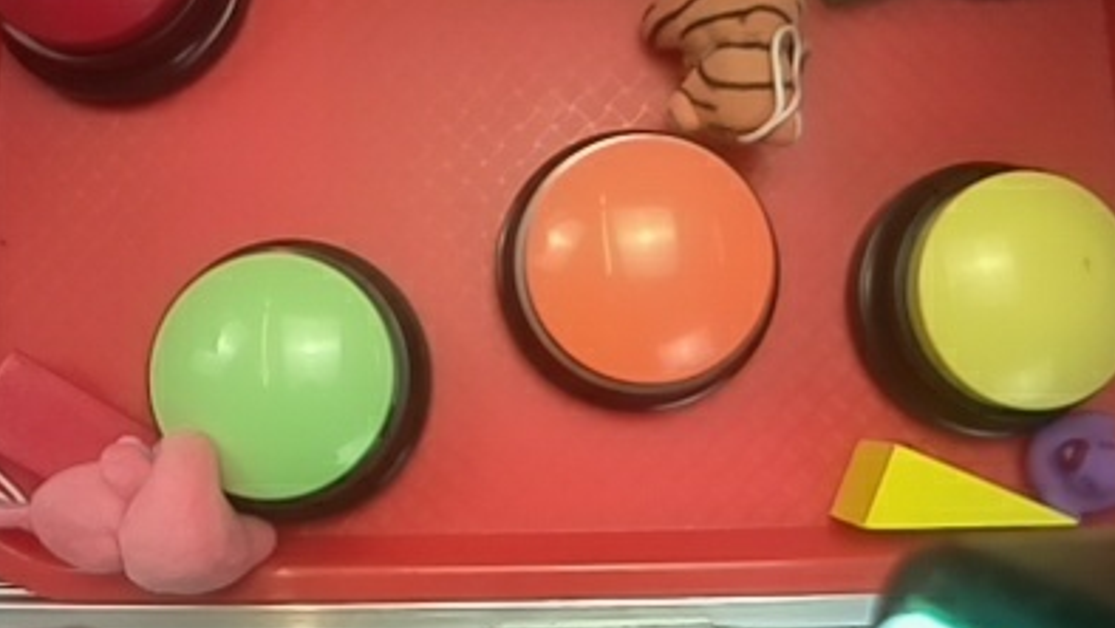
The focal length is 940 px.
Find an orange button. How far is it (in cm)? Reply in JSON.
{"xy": [643, 261], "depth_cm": 26.4}
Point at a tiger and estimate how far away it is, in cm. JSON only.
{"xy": [725, 52], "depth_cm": 27.0}
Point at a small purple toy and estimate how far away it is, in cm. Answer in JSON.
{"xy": [1082, 459], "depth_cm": 28.7}
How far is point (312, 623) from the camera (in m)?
0.29
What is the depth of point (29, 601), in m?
0.29
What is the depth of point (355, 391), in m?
0.26
